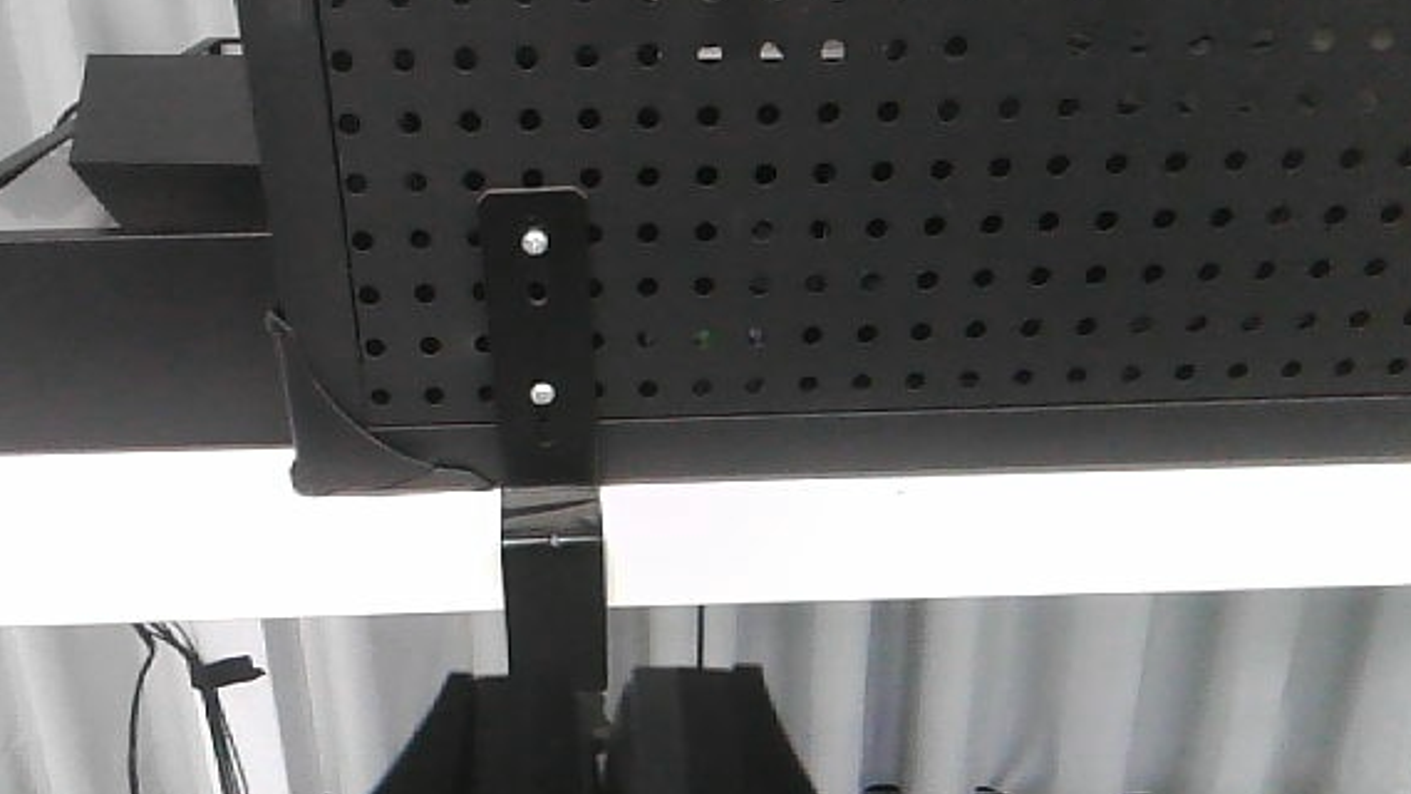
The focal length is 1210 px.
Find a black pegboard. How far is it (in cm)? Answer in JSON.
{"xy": [1008, 155], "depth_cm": 33.2}
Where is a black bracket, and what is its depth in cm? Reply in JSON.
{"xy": [534, 229], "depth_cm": 33.6}
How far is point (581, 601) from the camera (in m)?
0.35
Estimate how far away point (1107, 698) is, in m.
1.28
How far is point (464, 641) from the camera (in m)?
1.26
